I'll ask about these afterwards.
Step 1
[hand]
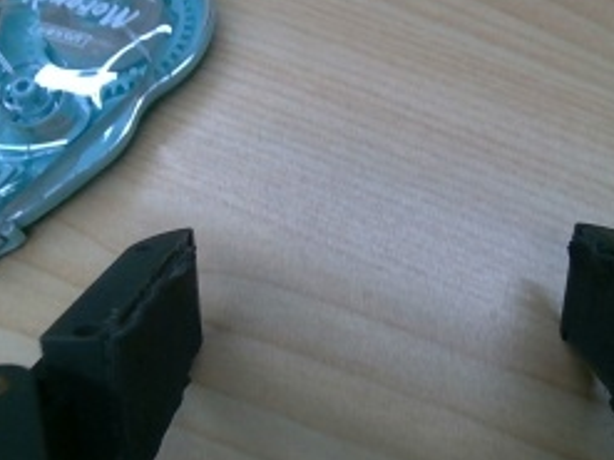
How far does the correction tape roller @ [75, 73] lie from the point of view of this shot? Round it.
12 cm

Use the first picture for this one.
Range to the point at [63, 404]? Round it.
6 cm

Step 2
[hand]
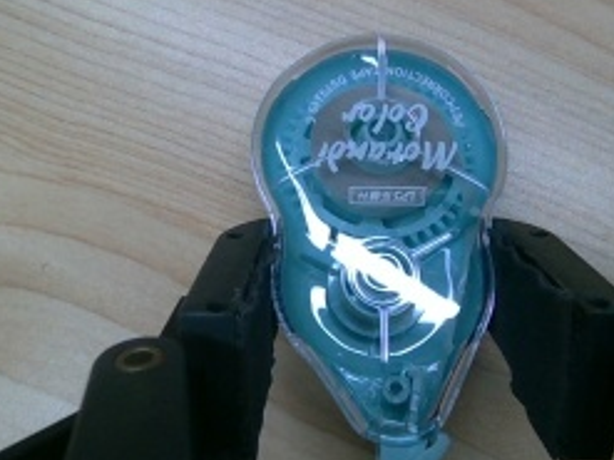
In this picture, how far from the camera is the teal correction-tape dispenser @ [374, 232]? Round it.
9 cm

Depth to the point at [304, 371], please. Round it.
12 cm

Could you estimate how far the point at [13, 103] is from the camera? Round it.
13 cm

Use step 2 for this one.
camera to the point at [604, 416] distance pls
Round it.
7 cm

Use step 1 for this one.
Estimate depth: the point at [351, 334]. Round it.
11 cm

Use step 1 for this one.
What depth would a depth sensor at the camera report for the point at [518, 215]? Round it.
12 cm

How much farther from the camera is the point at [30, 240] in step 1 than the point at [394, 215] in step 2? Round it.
3 cm

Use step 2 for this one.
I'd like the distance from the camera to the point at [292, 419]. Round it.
12 cm

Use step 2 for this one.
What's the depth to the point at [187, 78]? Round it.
13 cm

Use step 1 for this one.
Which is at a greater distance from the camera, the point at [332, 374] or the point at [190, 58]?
the point at [190, 58]

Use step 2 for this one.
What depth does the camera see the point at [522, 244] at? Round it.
8 cm

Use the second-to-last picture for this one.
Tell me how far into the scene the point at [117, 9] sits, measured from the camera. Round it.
13 cm

